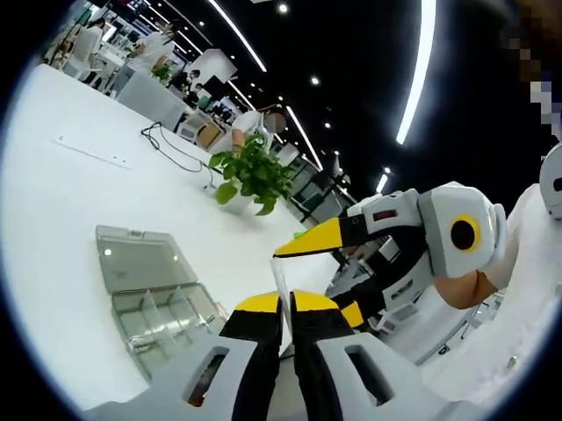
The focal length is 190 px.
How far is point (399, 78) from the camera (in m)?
1.715
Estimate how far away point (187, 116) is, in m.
2.289
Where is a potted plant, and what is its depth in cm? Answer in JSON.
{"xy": [255, 174], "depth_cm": 65.2}
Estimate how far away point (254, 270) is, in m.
0.516
